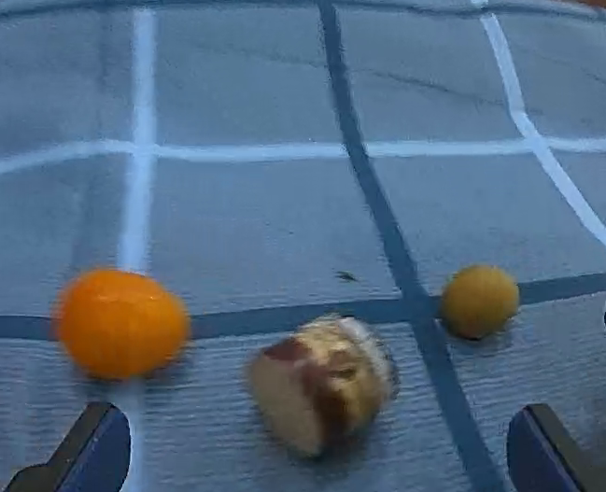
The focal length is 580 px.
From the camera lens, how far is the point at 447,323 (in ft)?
0.659

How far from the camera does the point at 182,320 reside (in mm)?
180

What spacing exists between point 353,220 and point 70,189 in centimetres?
12.8

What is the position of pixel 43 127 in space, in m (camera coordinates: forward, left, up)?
(0.273, 0.135, 0.062)

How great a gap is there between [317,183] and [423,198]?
0.050m

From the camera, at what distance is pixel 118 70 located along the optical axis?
291 millimetres

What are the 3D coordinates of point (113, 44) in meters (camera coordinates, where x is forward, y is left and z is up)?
(0.294, 0.105, 0.112)

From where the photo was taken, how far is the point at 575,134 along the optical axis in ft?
1.008

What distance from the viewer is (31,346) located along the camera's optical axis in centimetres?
18.4

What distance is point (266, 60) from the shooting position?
304 millimetres

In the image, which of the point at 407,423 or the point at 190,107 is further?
the point at 190,107

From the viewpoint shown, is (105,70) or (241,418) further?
(105,70)

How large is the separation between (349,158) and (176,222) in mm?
94

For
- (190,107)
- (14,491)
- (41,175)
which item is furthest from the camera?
(190,107)

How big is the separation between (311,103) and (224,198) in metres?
0.083

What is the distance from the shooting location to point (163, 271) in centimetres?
21.3

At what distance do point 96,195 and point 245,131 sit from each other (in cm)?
8.2

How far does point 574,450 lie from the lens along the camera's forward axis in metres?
0.090

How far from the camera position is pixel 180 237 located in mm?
227

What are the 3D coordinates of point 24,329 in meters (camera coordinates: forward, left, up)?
(0.189, 0.101, -0.030)

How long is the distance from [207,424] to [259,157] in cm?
14.2

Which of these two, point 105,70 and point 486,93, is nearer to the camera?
point 105,70

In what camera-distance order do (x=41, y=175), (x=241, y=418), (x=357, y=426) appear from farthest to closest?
(x=41, y=175)
(x=241, y=418)
(x=357, y=426)
